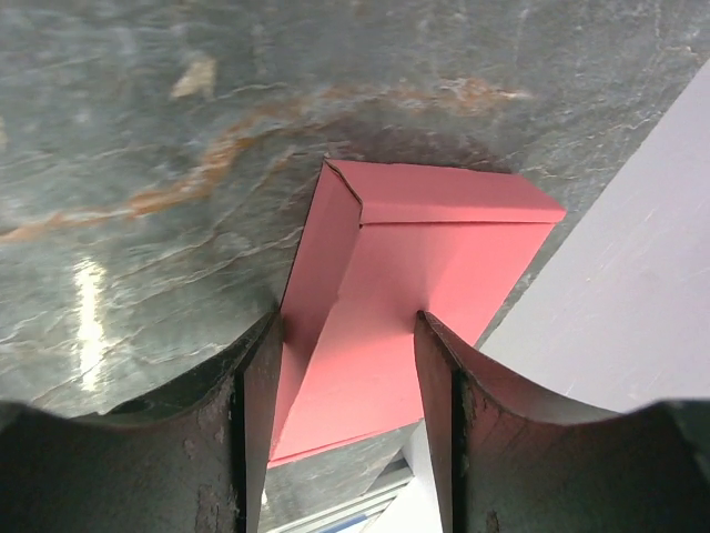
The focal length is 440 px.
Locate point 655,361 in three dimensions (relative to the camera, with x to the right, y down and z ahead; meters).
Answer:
(0.150, 0.047, 0.214)

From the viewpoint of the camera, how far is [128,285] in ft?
0.39

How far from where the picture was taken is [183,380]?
0.09m

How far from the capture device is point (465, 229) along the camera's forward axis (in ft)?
0.42

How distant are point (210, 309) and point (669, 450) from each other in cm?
12.5

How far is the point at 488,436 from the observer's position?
69 millimetres

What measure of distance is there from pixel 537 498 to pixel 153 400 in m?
0.06

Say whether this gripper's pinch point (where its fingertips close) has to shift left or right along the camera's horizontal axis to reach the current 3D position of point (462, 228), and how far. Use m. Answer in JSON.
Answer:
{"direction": "right", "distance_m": 0.034}

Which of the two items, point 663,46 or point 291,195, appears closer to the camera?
point 291,195

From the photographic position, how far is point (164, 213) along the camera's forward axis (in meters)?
0.11

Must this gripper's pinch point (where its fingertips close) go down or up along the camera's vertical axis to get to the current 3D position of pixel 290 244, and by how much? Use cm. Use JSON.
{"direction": "up", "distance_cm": 2.5}

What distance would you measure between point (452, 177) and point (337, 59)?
0.05m

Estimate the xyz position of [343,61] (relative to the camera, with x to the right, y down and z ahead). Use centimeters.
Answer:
(-0.2, -4.8, 10.1)

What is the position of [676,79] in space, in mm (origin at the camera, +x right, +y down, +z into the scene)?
(124, -72, 164)

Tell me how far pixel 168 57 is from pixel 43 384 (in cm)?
10.4

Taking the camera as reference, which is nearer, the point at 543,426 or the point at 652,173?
the point at 543,426

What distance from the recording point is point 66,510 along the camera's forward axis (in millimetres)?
41

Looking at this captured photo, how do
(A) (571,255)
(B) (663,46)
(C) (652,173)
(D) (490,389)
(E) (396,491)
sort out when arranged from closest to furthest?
(D) (490,389)
(B) (663,46)
(C) (652,173)
(A) (571,255)
(E) (396,491)

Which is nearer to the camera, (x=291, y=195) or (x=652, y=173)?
(x=291, y=195)

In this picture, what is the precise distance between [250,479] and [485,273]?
0.10 metres

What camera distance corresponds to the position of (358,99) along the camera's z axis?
0.360 ft

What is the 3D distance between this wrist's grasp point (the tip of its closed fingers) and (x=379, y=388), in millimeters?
38

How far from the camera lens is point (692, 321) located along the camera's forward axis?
0.657ft

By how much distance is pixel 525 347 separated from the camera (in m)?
0.27

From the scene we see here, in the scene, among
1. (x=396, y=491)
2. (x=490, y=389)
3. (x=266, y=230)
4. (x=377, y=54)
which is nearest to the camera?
(x=490, y=389)

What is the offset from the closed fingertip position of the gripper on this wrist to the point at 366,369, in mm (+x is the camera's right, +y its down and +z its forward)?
(7, 18, 7)

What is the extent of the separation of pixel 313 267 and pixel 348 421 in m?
0.08
